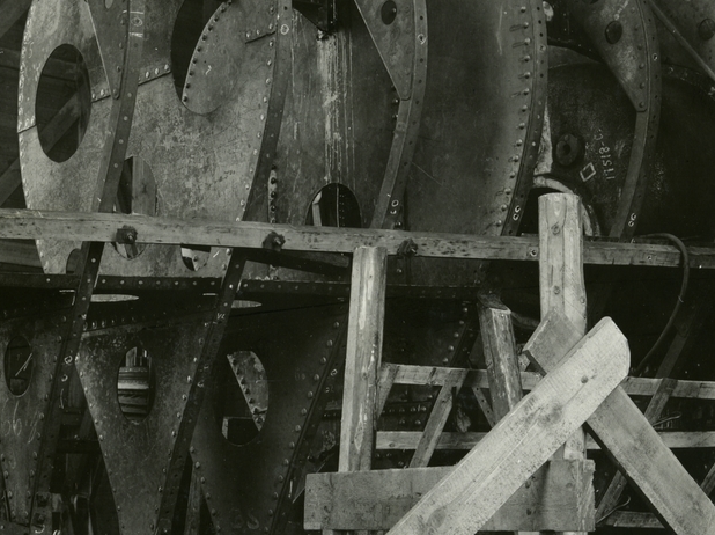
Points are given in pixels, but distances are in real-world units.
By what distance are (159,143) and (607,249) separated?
1897mm

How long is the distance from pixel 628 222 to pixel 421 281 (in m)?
1.01

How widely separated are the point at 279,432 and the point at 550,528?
87.9 inches

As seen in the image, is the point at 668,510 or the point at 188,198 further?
the point at 188,198

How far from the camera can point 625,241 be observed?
6313 mm

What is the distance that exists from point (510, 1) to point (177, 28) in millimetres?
2096

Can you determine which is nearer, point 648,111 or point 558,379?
point 558,379

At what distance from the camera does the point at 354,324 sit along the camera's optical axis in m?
4.66

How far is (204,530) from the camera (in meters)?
7.68

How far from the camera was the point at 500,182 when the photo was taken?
247 inches

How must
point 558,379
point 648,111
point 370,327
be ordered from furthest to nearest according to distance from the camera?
point 648,111
point 370,327
point 558,379

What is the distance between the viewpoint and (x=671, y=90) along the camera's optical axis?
7.37 m

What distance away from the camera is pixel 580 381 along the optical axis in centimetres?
385

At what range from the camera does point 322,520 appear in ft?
14.3

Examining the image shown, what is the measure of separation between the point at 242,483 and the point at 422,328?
97 centimetres

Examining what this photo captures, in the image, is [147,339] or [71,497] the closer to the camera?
[147,339]

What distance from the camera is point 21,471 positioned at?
584 centimetres

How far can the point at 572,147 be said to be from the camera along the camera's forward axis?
7273mm

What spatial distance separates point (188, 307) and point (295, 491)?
2.77 feet

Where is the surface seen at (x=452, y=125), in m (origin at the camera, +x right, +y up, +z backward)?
(0.41, 0.61, -6.56)

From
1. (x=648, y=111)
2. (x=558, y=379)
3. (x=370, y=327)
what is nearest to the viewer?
(x=558, y=379)

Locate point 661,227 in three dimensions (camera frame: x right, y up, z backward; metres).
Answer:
(1.45, 0.19, -7.24)

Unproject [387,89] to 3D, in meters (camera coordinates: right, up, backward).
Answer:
(0.13, 0.80, -6.82)
